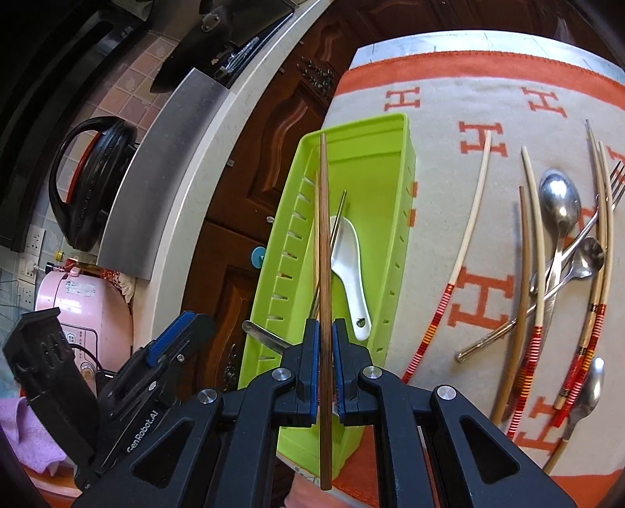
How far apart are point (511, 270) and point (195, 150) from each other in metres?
0.42

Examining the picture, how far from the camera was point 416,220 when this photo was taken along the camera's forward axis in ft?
0.62

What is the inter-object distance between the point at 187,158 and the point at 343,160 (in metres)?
0.24

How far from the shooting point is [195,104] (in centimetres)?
28.0

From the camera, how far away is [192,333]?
0.15m

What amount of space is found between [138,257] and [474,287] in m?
0.39

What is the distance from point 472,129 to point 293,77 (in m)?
0.39

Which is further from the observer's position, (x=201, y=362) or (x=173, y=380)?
(x=201, y=362)

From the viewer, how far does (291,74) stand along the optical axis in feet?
1.22

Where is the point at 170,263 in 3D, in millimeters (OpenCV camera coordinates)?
(-192, -6, 256)

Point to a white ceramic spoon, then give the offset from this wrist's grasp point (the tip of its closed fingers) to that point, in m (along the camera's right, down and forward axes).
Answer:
(347, 253), offset (0.020, -0.049, 0.075)

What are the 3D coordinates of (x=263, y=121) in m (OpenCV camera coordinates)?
(-0.105, -0.256, 0.352)

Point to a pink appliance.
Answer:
(78, 312)

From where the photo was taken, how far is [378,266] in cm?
19.7

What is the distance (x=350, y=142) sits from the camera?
0.22 metres

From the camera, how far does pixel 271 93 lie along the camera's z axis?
34.8cm

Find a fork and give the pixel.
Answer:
(613, 183)

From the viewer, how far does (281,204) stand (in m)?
0.22

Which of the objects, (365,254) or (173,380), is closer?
(173,380)

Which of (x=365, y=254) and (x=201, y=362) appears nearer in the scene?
(x=365, y=254)

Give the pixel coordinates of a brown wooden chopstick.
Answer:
(324, 234)

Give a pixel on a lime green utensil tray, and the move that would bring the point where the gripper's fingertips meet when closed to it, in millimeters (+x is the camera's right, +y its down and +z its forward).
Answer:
(363, 140), offset (38, -163, 81)
